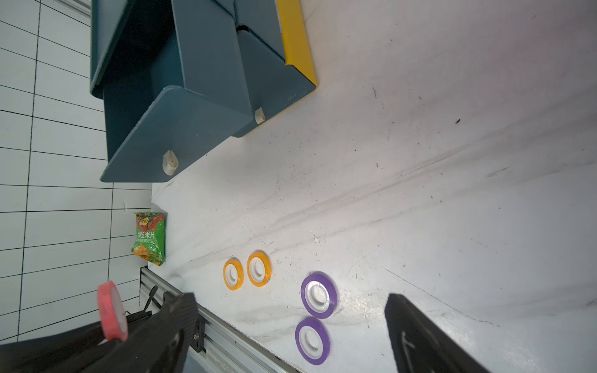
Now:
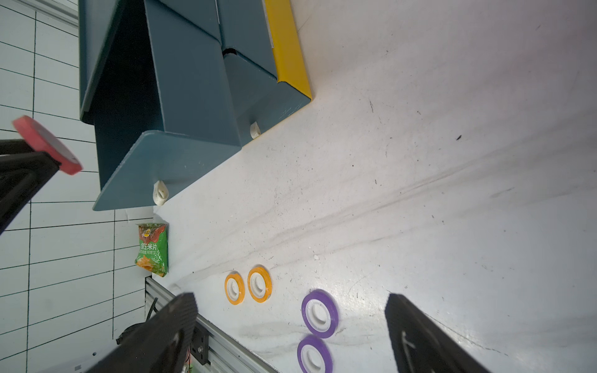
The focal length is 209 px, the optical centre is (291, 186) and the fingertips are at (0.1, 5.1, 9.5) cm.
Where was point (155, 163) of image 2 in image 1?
[170, 128]
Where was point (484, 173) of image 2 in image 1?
[481, 154]
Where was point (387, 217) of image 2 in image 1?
[388, 198]
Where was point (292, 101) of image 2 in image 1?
[297, 87]
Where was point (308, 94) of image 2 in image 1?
[313, 80]
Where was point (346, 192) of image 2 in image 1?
[348, 176]
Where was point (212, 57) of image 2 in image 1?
[227, 31]
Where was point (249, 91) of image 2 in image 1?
[257, 73]
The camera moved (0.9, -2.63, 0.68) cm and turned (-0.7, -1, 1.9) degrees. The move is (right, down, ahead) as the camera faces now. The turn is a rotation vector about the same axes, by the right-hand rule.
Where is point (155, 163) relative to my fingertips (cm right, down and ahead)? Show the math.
Match in image 1: (170, 128)
Lens distortion: small
With the camera's turn undone = (170, 128) rotated by (0.7, 1, -1.9) degrees = (173, 130)
Parallax in y = 130 - 163 = -33 px
Pixels from centre = 130 - 186 = -56 px
Depth = (focal length * move down - pixels from centre * move ahead) / parallax = (209 * (-2.63) - (-56) * 0.68) / (-33) = (-549.67 - (-38.08)) / (-33) = -511.59 / (-33) = 15.5 cm
Right of the camera = (x - centre x) * depth / focal length = (155 - 291) * 15.5 / 209 = -10.1 cm
Down from the camera = (y - centre y) * depth / focal length = (163 - 186) * 15.5 / 209 = -1.7 cm
Offset = (right, down, depth) - fingertips = (-10.1, -1.7, 15.5) - (0.1, 5.1, 9.5) = (-10.2, -6.8, 6.0) cm
Between the fingers? no
